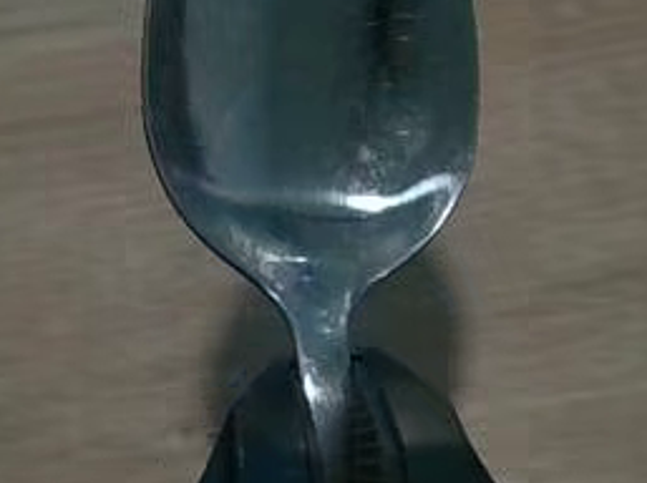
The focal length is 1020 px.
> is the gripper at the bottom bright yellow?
no, the gripper at the bottom is dark, close to black.
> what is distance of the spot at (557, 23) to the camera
18.3 cm.
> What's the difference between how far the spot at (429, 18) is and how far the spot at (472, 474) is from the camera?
3.6 cm.
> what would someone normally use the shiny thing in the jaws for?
eating, scooping or stirring food
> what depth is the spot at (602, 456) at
13.5 cm.
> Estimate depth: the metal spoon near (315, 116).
11.3 cm.
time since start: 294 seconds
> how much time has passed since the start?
294 seconds have passed since the start.
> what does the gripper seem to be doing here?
holding a spoon
